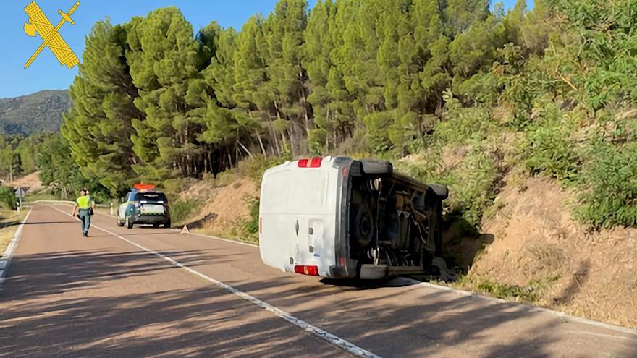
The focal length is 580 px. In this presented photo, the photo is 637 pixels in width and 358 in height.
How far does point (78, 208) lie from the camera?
2170 cm

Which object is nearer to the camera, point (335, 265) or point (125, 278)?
point (335, 265)

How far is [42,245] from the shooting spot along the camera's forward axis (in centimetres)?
1881

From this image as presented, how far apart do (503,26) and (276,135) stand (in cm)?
1688

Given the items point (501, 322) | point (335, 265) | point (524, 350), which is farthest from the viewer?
point (335, 265)

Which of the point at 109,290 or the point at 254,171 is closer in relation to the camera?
the point at 109,290

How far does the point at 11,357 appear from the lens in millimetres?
5777

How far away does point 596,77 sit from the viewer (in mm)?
10391

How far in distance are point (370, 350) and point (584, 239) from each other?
6.17 m

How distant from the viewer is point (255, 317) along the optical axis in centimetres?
742

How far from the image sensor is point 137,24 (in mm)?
40219

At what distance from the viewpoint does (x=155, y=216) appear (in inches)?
1088

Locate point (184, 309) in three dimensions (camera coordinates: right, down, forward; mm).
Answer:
(-1837, 1792, 8008)

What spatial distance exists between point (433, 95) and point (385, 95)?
1986 millimetres

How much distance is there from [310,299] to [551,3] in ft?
26.7

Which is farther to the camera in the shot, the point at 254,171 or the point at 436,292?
the point at 254,171

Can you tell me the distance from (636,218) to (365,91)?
57.9 ft

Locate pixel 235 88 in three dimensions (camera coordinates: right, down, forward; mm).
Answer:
(-5084, -5550, 35719)

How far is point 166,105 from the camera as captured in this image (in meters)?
38.1

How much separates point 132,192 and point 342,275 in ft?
71.7

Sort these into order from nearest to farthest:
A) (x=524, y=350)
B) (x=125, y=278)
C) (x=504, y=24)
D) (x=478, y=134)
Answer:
(x=524, y=350)
(x=125, y=278)
(x=478, y=134)
(x=504, y=24)

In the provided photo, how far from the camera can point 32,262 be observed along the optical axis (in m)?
14.1

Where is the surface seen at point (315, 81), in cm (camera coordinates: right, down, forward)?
(-17, -511, 3042)
